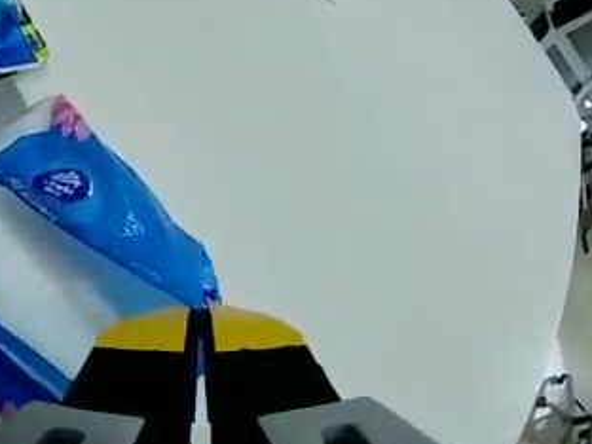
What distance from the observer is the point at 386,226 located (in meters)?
0.266

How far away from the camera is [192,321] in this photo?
10.1 centimetres

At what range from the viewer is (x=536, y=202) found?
1.391 ft

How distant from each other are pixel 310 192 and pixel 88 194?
14.0 cm

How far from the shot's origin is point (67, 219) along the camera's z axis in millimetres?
117

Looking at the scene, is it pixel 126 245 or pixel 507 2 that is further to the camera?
pixel 507 2

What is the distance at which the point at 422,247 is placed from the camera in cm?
28.2

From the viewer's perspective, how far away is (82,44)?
18.0cm

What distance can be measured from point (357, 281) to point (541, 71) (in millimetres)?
655

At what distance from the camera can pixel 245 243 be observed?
0.680 ft

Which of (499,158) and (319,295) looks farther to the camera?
(499,158)

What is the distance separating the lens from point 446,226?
0.305 metres

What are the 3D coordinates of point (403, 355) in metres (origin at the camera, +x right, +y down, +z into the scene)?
(0.073, 0.090, 0.249)

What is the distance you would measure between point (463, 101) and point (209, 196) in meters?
0.306

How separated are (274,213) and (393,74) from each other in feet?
0.603

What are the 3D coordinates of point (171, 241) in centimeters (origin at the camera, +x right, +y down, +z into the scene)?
(-4.4, 0.8, 13.9)

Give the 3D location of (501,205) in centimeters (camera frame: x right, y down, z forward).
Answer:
(21.0, -0.5, 36.8)

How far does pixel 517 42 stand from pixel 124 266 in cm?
72.2

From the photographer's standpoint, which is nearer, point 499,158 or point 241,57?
point 241,57

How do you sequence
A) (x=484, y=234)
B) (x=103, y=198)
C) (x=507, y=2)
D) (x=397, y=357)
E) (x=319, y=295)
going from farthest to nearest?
1. (x=507, y=2)
2. (x=484, y=234)
3. (x=397, y=357)
4. (x=319, y=295)
5. (x=103, y=198)

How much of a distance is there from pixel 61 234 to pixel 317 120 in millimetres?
183

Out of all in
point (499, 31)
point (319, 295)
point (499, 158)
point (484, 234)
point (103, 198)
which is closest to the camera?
point (103, 198)

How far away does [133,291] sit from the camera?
0.127 m
